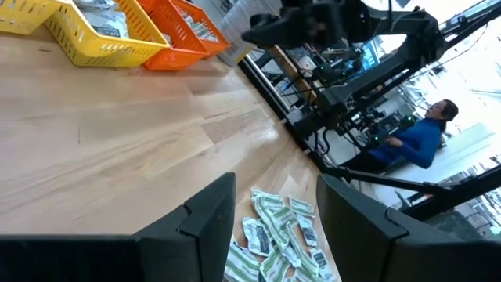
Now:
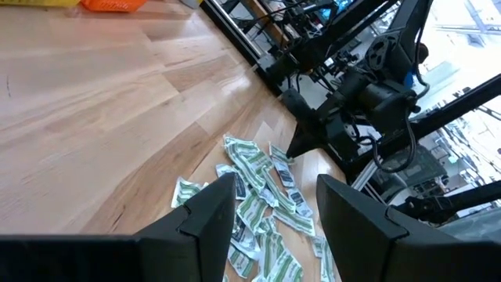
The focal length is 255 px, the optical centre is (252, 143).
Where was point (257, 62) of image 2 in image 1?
[286, 116]
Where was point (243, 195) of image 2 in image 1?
[267, 251]
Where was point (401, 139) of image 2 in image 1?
[433, 204]
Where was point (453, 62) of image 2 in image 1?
[487, 124]
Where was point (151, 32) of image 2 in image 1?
[195, 88]
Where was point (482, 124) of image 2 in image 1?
out of view
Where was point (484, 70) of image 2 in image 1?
out of view
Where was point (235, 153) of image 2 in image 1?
[261, 206]
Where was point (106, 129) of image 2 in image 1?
[148, 176]
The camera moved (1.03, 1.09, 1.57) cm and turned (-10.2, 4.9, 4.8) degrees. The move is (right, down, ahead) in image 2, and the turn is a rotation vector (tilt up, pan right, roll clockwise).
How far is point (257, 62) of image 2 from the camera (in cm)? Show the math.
Match in image 1: (286, 116)
Lens distortion: small
Corrected for the turn = (286, 116) rotated by (10.2, -4.9, -4.8) degrees = (260, 67)
Shift in y = 67 - 62 = 5 px, too small to triangulate
Depth ≈ 69.4 cm
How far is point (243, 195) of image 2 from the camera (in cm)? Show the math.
Match in image 1: (267, 251)
Lens distortion: small
Corrected for the turn = (267, 251) rotated by (10.2, -4.9, -4.8) degrees = (252, 200)
Shift in x = 252 - 243 = 9 px, too small to triangulate
Depth ≈ 33.1 cm
